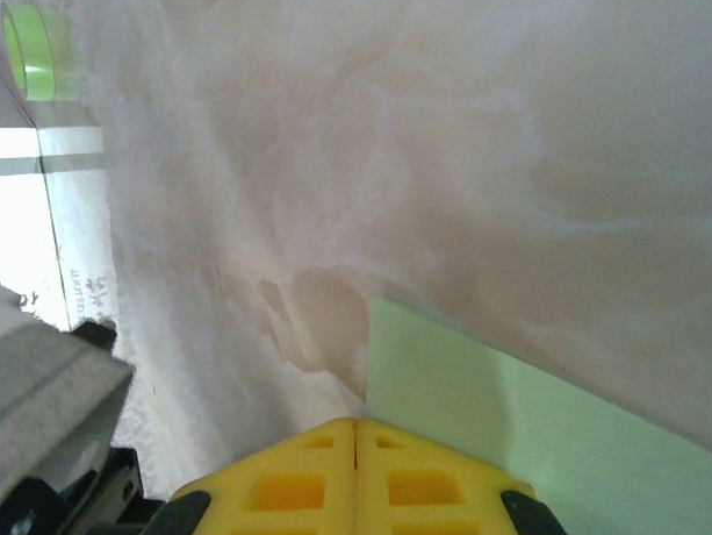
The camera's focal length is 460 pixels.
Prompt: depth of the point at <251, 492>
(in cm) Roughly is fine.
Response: Around 7 centimeters.

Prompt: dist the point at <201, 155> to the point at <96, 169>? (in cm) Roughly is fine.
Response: About 12 centimeters.

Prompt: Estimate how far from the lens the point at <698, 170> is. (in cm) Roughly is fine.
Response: The point at <698, 170> sits about 4 centimeters away.

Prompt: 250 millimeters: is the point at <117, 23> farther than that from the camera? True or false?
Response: false

